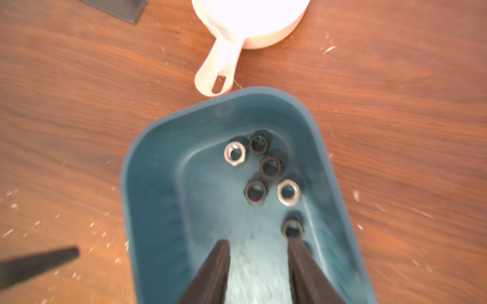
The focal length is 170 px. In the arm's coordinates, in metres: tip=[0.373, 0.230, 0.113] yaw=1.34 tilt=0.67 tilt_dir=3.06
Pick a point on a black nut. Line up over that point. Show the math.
Black nut: pixel (267, 159)
Going straight down, the gripper lands at: (267, 221)
Error right in the image ≈ 0.002 m
Error up in the image ≈ 0.062 m
Image right, in the arm's axes = (cos(yaw), sin(yaw)) = (cos(1.34), sin(1.34)) = (0.229, 0.973)
Image up, in the arm's axes = (-sin(yaw), cos(yaw)) = (-0.973, 0.229)
Move = error right × image right + error up × image up = 0.002 × (0.229, 0.973) + 0.062 × (-0.973, 0.229) = (-0.060, 0.016) m
Goal = tip + move = (0.373, 0.230) + (-0.060, 0.016) = (0.313, 0.246) m
Distance to move = √((-0.060)² + 0.016²) = 0.062 m
Lined up before the move (within 0.02 m)? 0.062 ≥ 0.02, so no
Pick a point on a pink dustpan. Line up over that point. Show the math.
Pink dustpan: pixel (251, 24)
Going straight down, the gripper lands at: (267, 221)
Error right in the image ≈ -0.020 m
Error up in the image ≈ 0.234 m
Image right, in the arm's axes = (cos(yaw), sin(yaw)) = (cos(1.34), sin(1.34)) = (0.229, 0.973)
Image up, in the arm's axes = (-sin(yaw), cos(yaw)) = (-0.973, 0.229)
Move = error right × image right + error up × image up = -0.020 × (0.229, 0.973) + 0.234 × (-0.973, 0.229) = (-0.232, 0.034) m
Goal = tip + move = (0.373, 0.230) + (-0.232, 0.034) = (0.141, 0.264) m
Distance to move = √((-0.232)² + 0.034²) = 0.234 m
Lined up before the move (within 0.02 m)? 0.234 ≥ 0.02, so no
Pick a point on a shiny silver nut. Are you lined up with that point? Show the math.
Shiny silver nut: pixel (234, 146)
Going straight down, the gripper lands at: (267, 221)
Error right in the image ≈ -0.037 m
Error up in the image ≈ 0.078 m
Image right, in the arm's axes = (cos(yaw), sin(yaw)) = (cos(1.34), sin(1.34)) = (0.229, 0.973)
Image up, in the arm's axes = (-sin(yaw), cos(yaw)) = (-0.973, 0.229)
Move = error right × image right + error up × image up = -0.037 × (0.229, 0.973) + 0.078 × (-0.973, 0.229) = (-0.084, -0.018) m
Goal = tip + move = (0.373, 0.230) + (-0.084, -0.018) = (0.289, 0.212) m
Distance to move = √((-0.084)² + (-0.018)²) = 0.086 m
Lined up (within 0.02 m)? 0.086 ≥ 0.02, so no
